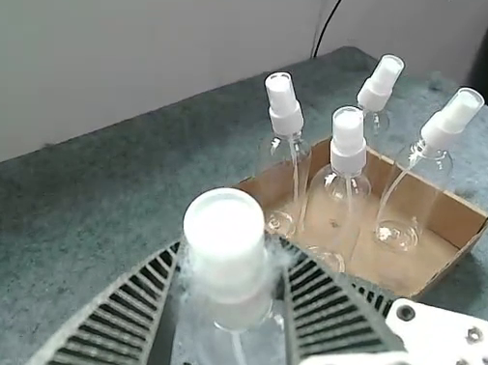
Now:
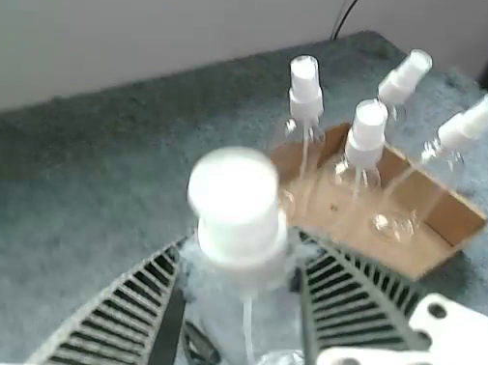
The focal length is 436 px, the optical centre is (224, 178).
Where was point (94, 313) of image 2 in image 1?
on the gripper
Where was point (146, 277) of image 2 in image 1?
on the gripper
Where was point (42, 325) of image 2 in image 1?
out of view
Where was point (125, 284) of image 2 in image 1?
on the gripper
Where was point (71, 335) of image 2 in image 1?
on the gripper
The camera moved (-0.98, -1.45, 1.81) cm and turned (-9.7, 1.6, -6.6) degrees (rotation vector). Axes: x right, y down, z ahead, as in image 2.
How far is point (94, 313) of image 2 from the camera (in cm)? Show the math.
Same point in image 1: it moves with the camera, so can't triangulate
Estimated depth ≈ 9.5 cm
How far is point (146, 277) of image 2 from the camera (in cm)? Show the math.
Same point in image 1: it moves with the camera, so can't triangulate
Estimated depth ≈ 10.9 cm
